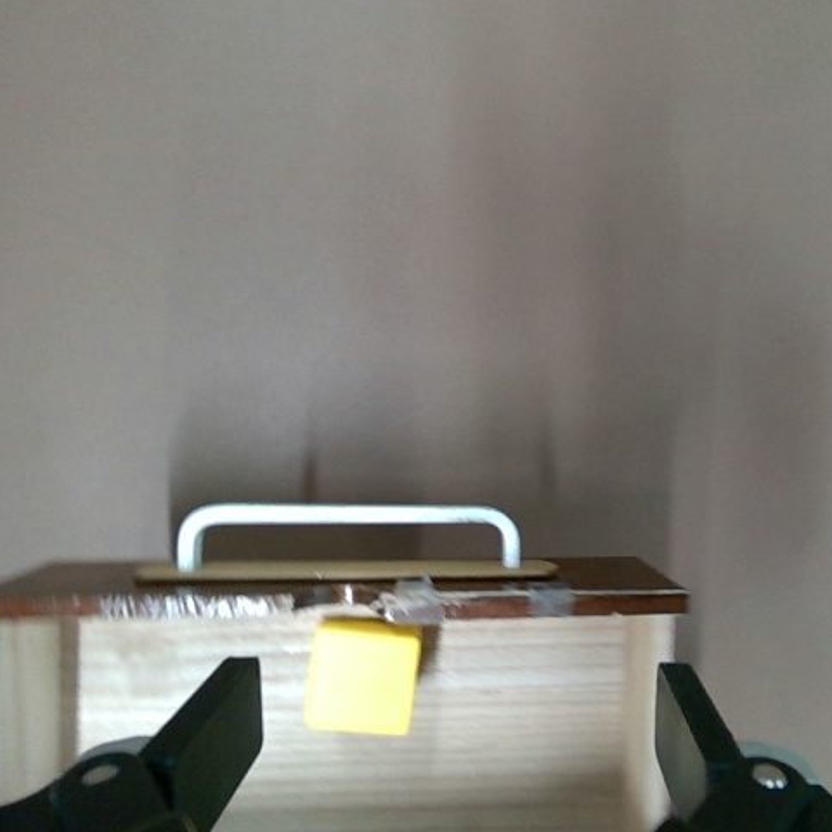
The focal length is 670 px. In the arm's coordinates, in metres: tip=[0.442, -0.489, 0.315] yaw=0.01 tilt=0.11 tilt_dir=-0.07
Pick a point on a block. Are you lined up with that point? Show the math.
Block: at (363, 676)
Going straight down, the gripper lands at: (445, 512)
Offset right in the picture ≈ -0.042 m
Offset up in the picture ≈ -0.073 m
Picture right, in the arm's axes = (cos(yaw), sin(yaw)) = (cos(0.01), sin(0.01)) = (1.000, 0.010)
Picture up, in the arm's axes = (-sin(yaw), cos(yaw)) = (-0.010, 1.000)
Move = offset right · picture right + offset up · picture up = -0.042 · (1.000, 0.010) + (-0.073) · (-0.010, 1.000) = (-0.041, -0.073) m
Goal = tip + move = (0.442, -0.489) + (-0.041, -0.073) = (0.401, -0.562) m
Distance to move = √((-0.041)² + (-0.073)²) = 0.084 m
Lined up (within 0.02 m)? 0.084 ≥ 0.02, so no
